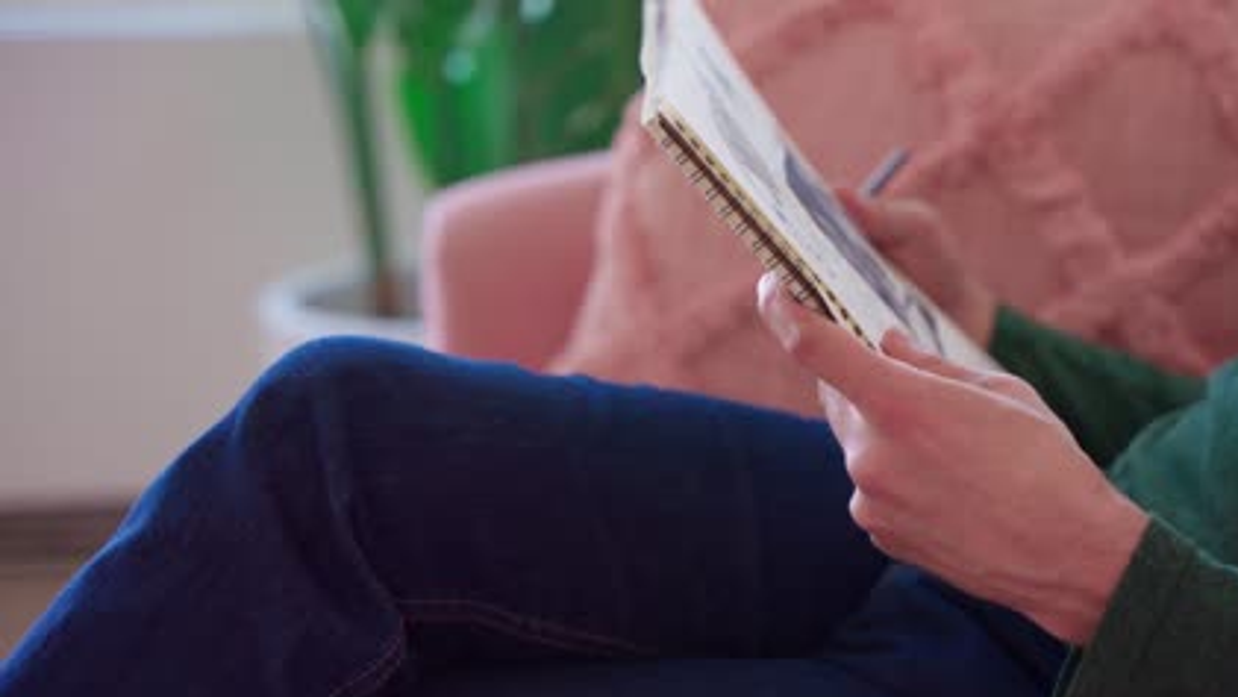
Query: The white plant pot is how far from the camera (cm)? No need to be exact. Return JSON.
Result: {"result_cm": 249}
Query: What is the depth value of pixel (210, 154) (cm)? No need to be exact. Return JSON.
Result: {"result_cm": 269}
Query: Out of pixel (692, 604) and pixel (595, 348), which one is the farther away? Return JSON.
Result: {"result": "pixel (595, 348)"}
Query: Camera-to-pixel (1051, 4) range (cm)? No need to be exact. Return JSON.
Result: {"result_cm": 161}
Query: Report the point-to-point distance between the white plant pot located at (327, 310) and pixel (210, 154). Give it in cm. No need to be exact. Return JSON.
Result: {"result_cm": 33}
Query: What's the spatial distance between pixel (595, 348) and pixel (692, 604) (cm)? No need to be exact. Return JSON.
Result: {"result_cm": 41}
